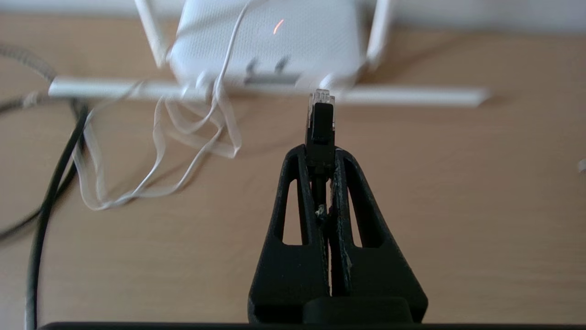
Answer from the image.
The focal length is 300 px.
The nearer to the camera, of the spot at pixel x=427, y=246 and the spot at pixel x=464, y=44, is the spot at pixel x=427, y=246.
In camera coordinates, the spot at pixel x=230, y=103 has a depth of thirty-four centimetres.
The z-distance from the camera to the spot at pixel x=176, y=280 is twenty-six centimetres.
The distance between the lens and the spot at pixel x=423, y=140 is thirty-one centimetres.
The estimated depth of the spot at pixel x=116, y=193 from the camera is twenty-nine centimetres.
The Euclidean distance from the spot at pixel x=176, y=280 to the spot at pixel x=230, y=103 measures nineteen centimetres.
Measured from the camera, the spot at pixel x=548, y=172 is twenty-nine centimetres away.
